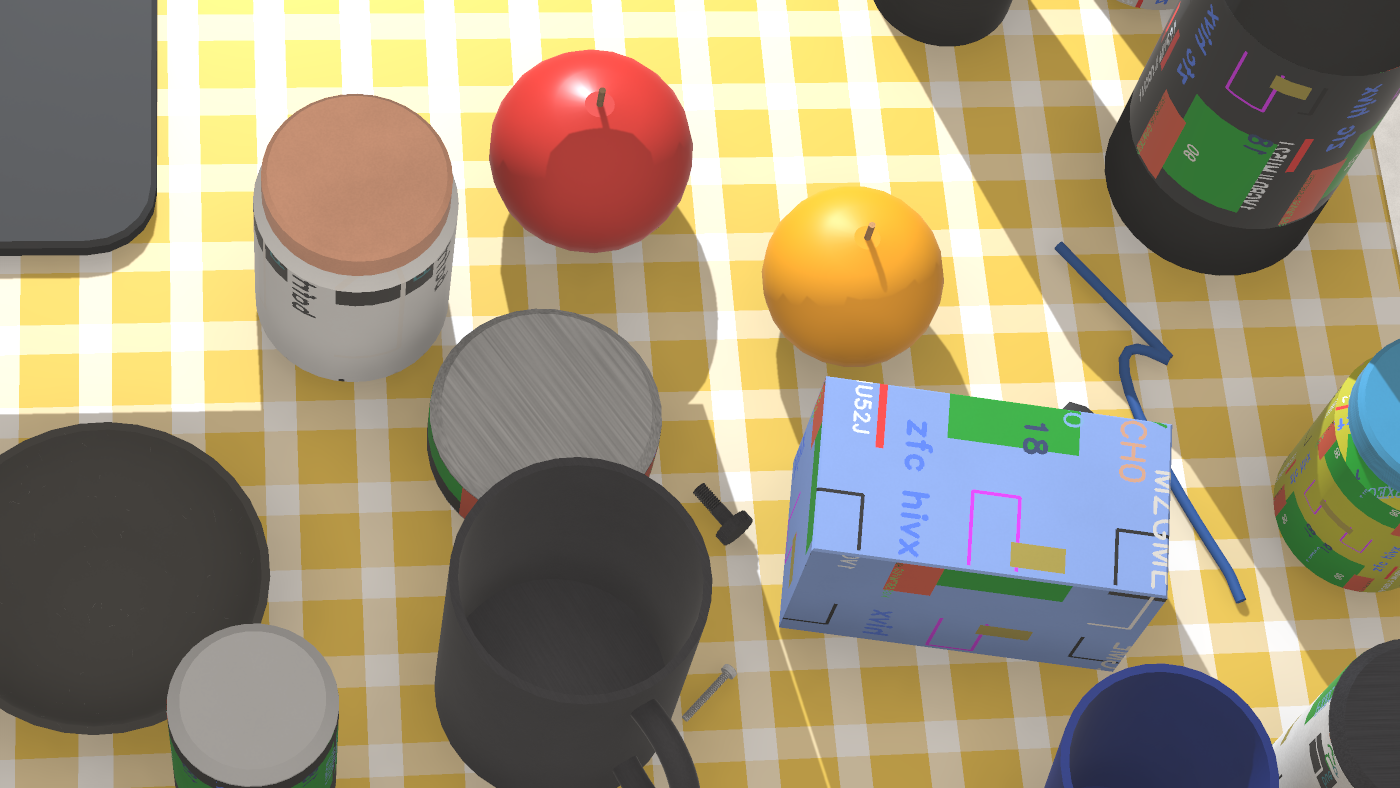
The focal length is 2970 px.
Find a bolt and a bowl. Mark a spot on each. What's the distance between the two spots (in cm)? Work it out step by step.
Bolt: at (723, 516), depth ≈ 110.0 cm
Bowl: at (116, 572), depth ≈ 106.8 cm
Gap in the image plane ≈ 21.9 cm
Depth gap = 110.0 - 106.8 = 3.2 cm
Total distance = √(gap in the image plane² + depth gap²) = √(21.9² + 3.2²) = 22.1 cm
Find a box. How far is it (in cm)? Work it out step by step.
Location: (977, 525)
Edges: (790, 500), (1168, 550)
Span in pixels = √((1168 - 790)² + (550 - 500)²) = 381 px
Actual span ≈ 13.9 cm
Depth = focal length · actual span / span in pixels = 2970 · 13.9 / 381 = 108.4 cm
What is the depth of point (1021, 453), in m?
1.050
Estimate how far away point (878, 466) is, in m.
1.041
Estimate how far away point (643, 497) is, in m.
1.002
